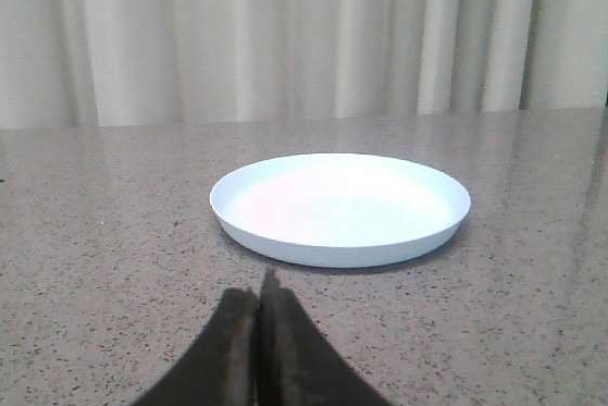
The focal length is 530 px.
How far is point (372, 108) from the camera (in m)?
0.70
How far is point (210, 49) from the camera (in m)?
0.67
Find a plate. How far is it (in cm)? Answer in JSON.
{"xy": [342, 209], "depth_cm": 41.3}
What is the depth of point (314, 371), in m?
0.08
